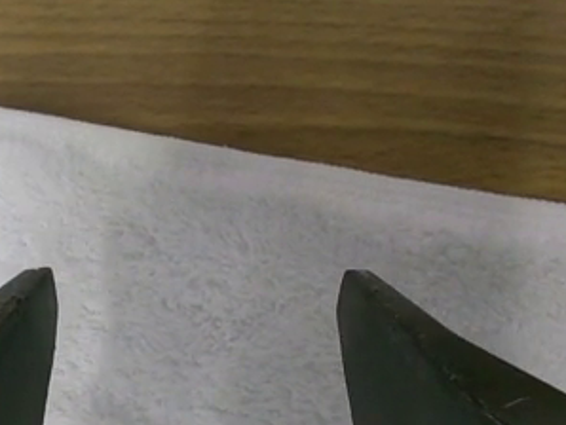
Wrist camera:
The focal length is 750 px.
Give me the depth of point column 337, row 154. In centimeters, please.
approximately 16.2 cm
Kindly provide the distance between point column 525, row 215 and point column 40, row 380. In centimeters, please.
approximately 10.2 cm
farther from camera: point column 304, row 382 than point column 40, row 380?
yes
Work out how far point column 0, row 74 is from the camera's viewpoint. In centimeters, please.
approximately 18.3 cm
